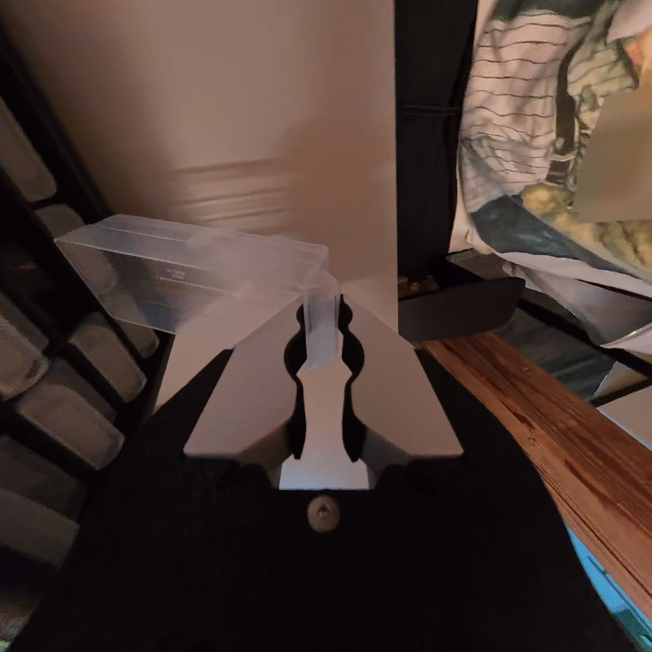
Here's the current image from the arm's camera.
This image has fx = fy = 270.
Input: How much distance separates the camera from the spot at pixel <457, 612>?
Output: 0.040 m
Input: How far does the spot at pixel <495, 63> lie from the point of view of this shot?
Output: 0.238 m
Input: Out of the spot at pixel <187, 21> and the spot at pixel <346, 348>, which one is the farther away?
Output: The spot at pixel <187, 21>
Input: From this vantage point, how far off is the spot at pixel <95, 435>?
Output: 0.142 m
Input: Which has the larger distance to the camera, the spot at pixel <456, 245> or the spot at pixel <0, 546>?
Output: The spot at pixel <456, 245>
Input: I need the actual distance from the spot at pixel <457, 612> to the spot at pixel <187, 21>, not the on-screen one.
Output: 0.281 m
